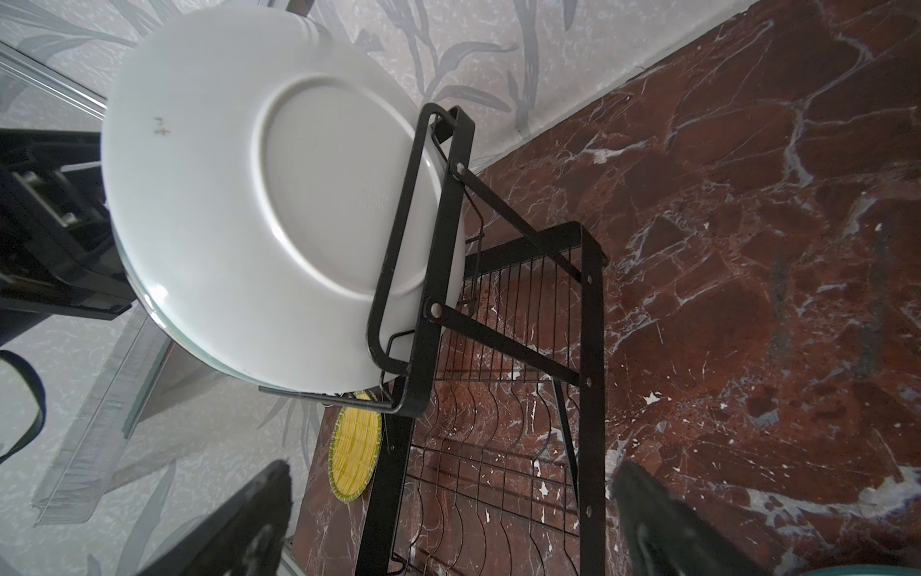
Relative to the gripper, the dish rack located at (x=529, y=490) is on the right.
As shown by the wrist cam, the gripper reaches the dish rack in aim by moving down.
Measured along the approach axis, the fingertips are short of the dish rack by 0.165 m.
